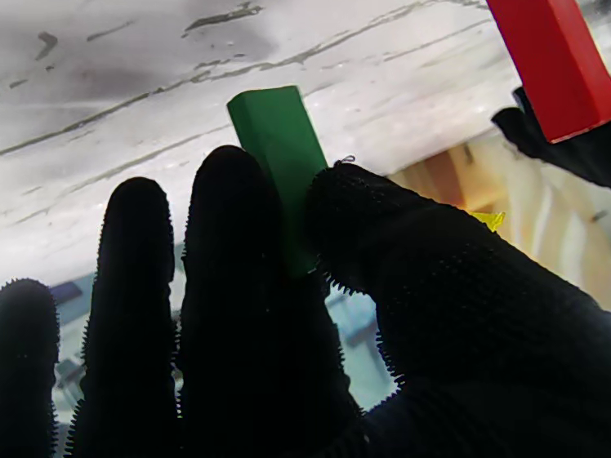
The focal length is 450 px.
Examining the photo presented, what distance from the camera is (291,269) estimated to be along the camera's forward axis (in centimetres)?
9.9

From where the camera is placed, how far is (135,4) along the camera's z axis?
6.2 centimetres

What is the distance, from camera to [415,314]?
67 mm

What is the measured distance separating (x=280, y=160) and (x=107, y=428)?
7.0 cm

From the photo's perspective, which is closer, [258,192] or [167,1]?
[167,1]

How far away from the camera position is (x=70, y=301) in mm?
595

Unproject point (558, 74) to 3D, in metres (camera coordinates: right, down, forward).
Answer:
(0.035, -0.022, 0.069)

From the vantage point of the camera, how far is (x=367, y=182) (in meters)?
0.09

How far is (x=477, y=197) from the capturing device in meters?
1.58

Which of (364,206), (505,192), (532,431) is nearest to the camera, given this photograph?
(532,431)

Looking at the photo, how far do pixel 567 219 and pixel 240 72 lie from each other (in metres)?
2.28

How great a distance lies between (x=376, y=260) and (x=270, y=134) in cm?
3.8

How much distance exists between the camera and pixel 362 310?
1012 millimetres

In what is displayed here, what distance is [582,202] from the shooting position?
2.25 meters

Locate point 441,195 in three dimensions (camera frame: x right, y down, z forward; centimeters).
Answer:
(40.3, -10.0, 143.9)

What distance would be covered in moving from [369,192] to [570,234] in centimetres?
225.3

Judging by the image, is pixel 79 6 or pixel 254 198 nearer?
pixel 79 6

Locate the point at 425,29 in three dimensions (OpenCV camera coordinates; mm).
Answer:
(32, -54, 129)

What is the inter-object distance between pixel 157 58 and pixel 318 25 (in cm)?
3.5

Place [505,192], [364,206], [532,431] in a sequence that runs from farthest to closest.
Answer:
[505,192] > [364,206] > [532,431]

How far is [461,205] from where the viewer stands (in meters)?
1.51

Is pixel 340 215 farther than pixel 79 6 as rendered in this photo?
Yes

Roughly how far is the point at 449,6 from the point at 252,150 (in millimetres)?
65
